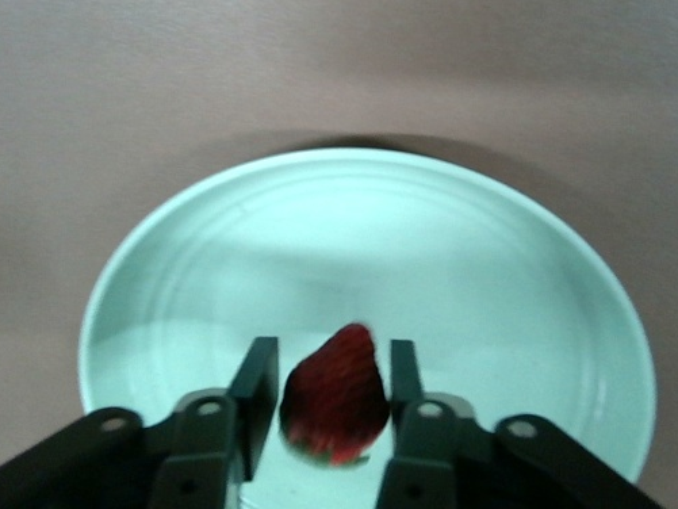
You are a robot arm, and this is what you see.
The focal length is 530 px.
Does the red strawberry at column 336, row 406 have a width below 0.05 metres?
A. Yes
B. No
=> A. Yes
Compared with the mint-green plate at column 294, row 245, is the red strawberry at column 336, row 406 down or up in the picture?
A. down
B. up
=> A. down
